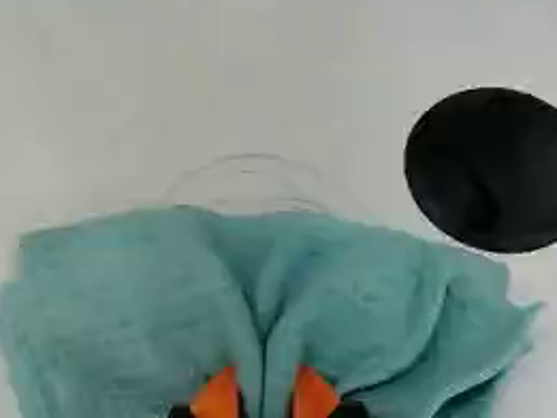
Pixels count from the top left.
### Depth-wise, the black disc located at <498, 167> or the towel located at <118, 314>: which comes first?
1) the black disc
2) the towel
2

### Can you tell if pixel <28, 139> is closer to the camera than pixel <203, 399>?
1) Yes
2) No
2

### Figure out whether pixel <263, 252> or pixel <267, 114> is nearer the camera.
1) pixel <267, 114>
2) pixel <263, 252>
2

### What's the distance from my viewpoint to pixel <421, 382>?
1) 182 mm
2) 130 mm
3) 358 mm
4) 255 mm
1

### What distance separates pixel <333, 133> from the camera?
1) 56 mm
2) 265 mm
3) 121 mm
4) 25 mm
2

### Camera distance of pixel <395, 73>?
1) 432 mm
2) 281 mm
2

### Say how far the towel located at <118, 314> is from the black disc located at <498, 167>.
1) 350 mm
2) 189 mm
2

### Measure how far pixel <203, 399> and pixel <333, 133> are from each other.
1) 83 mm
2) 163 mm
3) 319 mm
2

